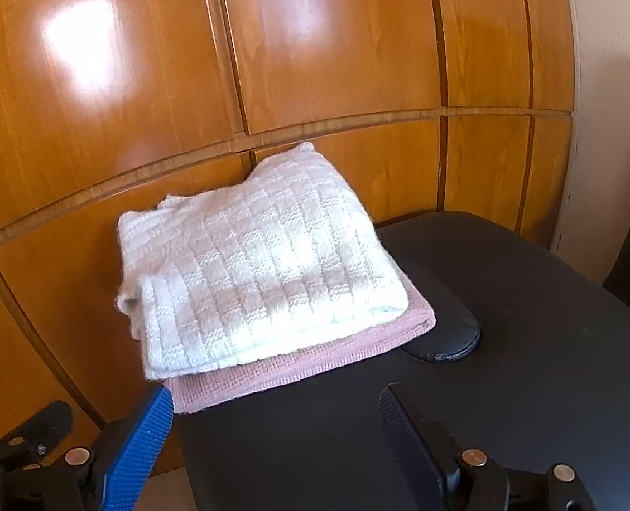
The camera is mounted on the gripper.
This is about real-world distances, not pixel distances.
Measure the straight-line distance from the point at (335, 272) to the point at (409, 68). About 41.3 centimeters
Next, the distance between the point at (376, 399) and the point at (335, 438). About 5.5 centimeters
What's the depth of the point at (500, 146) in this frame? About 70.6 centimeters
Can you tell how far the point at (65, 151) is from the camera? About 32.3 centimeters
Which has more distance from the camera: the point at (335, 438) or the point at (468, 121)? The point at (468, 121)
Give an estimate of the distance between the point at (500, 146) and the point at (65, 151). About 84.5 centimeters
